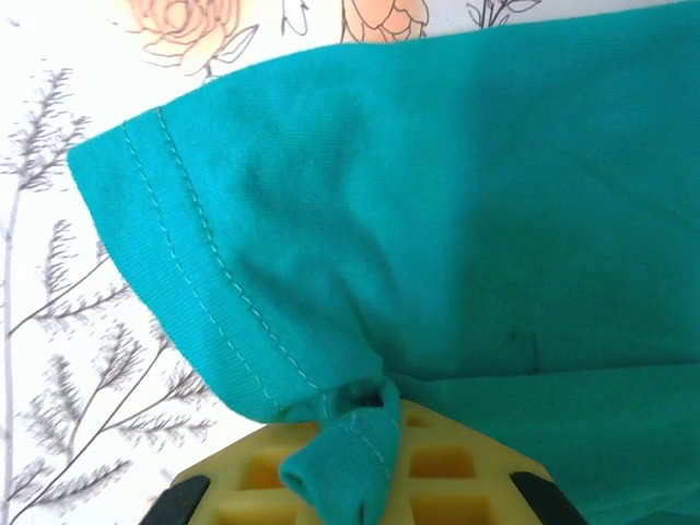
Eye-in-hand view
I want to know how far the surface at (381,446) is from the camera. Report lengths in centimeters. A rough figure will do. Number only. 7
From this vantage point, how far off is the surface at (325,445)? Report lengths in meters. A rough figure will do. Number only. 0.06
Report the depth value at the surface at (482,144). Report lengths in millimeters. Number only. 85
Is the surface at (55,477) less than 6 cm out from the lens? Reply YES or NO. NO
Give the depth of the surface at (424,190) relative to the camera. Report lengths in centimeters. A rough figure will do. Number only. 9
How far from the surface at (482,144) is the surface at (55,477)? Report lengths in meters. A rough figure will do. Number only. 0.13
